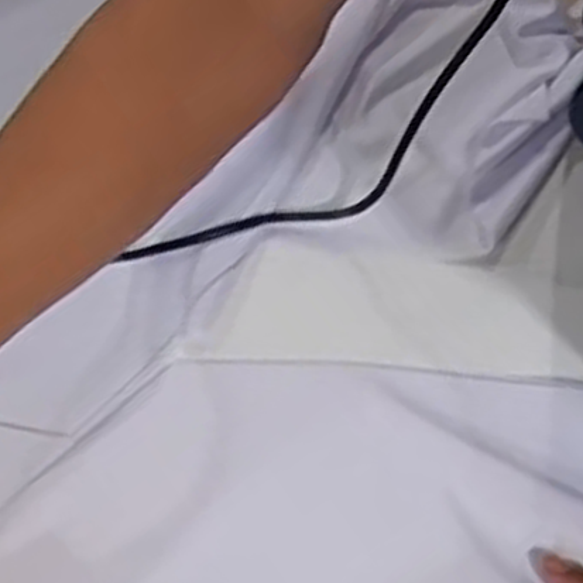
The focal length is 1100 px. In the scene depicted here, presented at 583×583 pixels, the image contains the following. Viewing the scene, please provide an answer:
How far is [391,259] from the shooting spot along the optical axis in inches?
26.45

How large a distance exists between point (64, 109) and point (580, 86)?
1.257 feet

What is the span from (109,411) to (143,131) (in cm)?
23.8

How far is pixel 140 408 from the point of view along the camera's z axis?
629mm

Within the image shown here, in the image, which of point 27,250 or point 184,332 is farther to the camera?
point 184,332

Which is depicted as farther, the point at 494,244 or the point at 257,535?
the point at 494,244

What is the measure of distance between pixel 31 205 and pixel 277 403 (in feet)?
0.752

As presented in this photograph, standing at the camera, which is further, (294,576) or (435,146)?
(435,146)

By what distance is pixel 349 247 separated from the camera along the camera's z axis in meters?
0.674

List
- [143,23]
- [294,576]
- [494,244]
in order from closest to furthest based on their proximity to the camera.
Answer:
[143,23], [294,576], [494,244]

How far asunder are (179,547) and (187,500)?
0.024m

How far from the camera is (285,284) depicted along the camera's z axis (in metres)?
0.665

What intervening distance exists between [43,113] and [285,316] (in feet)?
0.832

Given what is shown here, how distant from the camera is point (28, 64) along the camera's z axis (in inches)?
28.68

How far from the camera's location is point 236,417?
623 millimetres

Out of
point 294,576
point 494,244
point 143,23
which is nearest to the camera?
point 143,23

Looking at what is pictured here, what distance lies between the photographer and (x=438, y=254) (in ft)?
2.202

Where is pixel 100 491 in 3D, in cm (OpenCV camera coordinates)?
(-10.5, 10.9, 61.1)

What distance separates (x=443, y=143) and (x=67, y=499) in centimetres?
31.5

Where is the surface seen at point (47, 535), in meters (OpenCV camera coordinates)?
(-0.132, 0.131, 0.603)

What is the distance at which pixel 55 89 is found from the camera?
44.7 cm

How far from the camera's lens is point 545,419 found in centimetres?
62.9

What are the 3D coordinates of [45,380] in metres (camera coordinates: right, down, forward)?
(-0.142, 0.051, 0.633)
